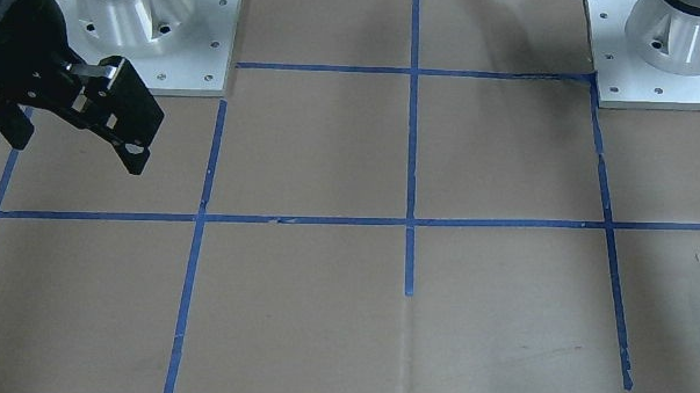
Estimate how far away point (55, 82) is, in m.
0.505
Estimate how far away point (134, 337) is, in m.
0.877
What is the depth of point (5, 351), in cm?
86.4
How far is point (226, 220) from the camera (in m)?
0.956
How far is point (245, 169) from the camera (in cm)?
99.4
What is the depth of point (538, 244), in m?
0.960
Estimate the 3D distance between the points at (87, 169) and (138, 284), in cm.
18.7
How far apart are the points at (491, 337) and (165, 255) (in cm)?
38.9
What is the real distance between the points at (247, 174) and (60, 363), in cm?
30.3
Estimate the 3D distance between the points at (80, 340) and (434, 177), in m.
0.442
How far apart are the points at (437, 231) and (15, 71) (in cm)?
53.8
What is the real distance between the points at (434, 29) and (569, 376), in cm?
55.0
